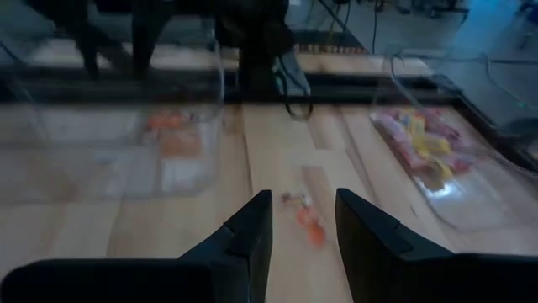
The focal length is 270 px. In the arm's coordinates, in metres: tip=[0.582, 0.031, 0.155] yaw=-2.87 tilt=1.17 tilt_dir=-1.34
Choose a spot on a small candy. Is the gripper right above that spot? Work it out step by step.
Small candy: pixel (307, 220)
Spot straight below the gripper: below the picture
Error right in the picture ≈ 0.042 m
Error up in the picture ≈ 0.093 m
Picture right, in the arm's axes = (cos(yaw), sin(yaw)) = (cos(-2.87), sin(-2.87)) = (-0.963, -0.268)
Picture up, in the arm's axes = (-sin(yaw), cos(yaw)) = (0.268, -0.963)
Move = error right × picture right + error up × picture up = 0.042 × (-0.963, -0.268) + 0.093 × (0.268, -0.963) = (-0.016, -0.101) m
Goal = tip + move = (0.582, 0.031) + (-0.016, -0.101) = (0.566, -0.070) m
Distance to move = √((-0.016)² + (-0.101)²) = 0.102 m
Lined up (within 0.02 m)? 0.102 ≥ 0.02, so no
